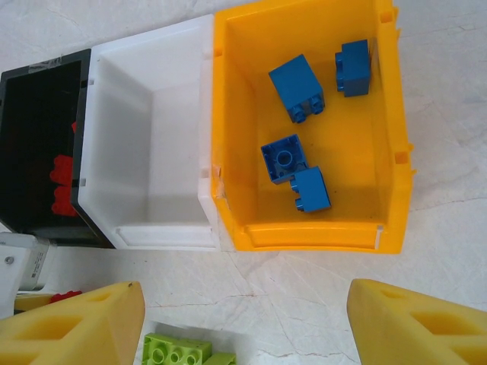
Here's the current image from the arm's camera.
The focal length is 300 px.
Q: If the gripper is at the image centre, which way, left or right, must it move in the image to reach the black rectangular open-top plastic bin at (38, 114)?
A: left
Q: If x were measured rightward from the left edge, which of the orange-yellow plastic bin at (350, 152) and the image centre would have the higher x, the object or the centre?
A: the object
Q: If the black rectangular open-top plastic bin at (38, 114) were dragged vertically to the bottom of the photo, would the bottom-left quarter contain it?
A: yes
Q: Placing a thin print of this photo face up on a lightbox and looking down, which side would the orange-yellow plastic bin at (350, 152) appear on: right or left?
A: right
